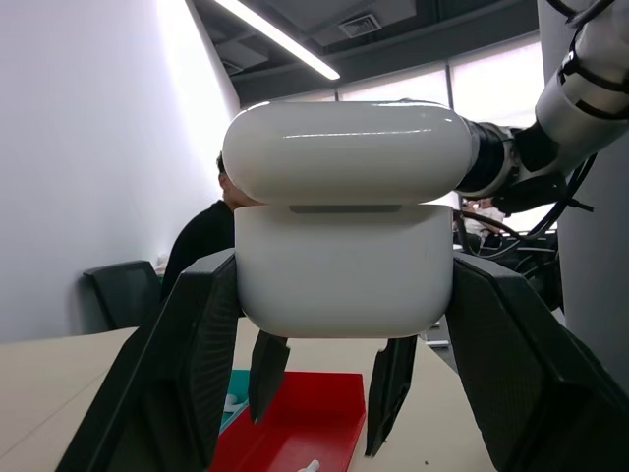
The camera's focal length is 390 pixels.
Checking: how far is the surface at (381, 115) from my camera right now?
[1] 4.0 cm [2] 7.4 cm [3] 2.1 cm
[2] 7.4 cm

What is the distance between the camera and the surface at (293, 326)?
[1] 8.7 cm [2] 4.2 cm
[1] 8.7 cm

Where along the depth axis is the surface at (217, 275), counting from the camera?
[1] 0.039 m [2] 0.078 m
[2] 0.078 m

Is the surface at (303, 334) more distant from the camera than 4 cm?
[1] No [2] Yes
[2] Yes

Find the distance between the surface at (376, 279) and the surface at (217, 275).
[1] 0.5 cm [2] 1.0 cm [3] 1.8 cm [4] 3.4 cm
[4] 3.4 cm

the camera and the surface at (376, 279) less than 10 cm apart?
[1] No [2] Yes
[2] Yes

